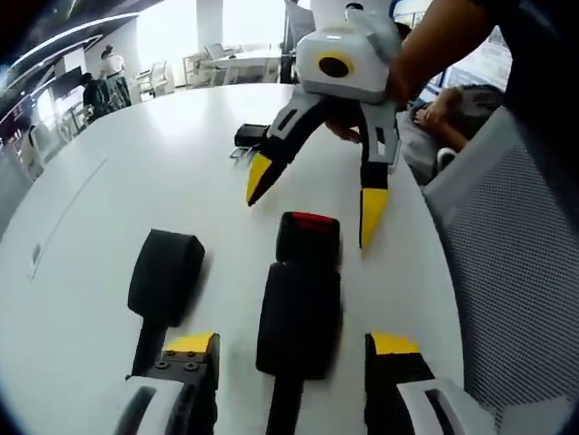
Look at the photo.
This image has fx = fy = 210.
How far back from the lens is the spot at 443,242? I need it in inches. Leave out the unit.
8.3
From the camera's point of view, which is nearer: the spot at 226,291 or the spot at 197,206?
spot at 226,291
What depth would a depth sensor at the camera report for the spot at 344,290? I need it in inches. Leave out the unit.
6.4
In this picture, how far from the camera is the spot at 187,351? I need it in inches. Leave out the unit.
2.9
Measure the straight-line distance from the spot at 187,351 to the spot at 197,206. I need it in inches. Leave out the unit.
6.8
Can you tell how far the spot at 130,213 is from the camera? I need it in inches. Leave out the unit.
8.3
